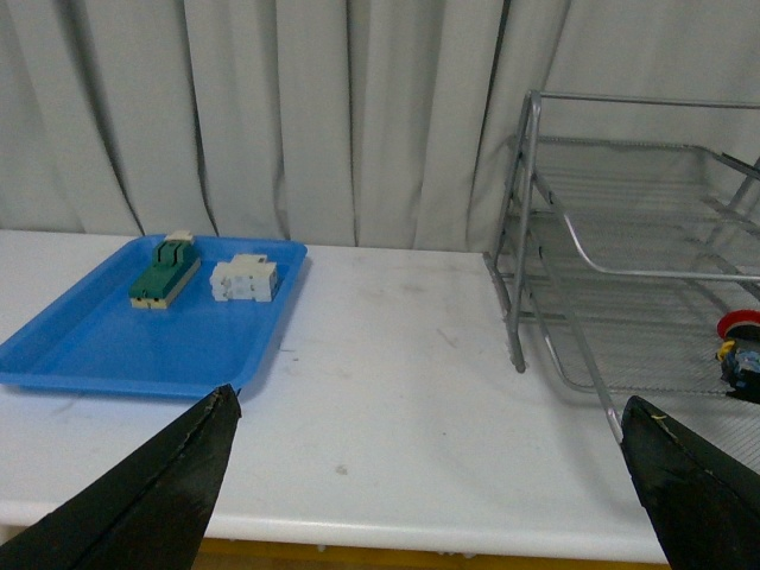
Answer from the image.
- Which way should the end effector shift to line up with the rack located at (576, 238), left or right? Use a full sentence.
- With the gripper as reference, the rack sits to the right.
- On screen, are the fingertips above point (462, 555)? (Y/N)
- Y.
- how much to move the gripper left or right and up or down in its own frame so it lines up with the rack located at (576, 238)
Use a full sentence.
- Move the gripper 0.149 m to the right and 0.082 m down.
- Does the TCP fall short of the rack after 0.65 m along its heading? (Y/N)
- N
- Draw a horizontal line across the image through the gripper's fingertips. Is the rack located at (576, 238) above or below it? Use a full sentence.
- In the image, the rack located at (576, 238) is above the gripper's fingertips.
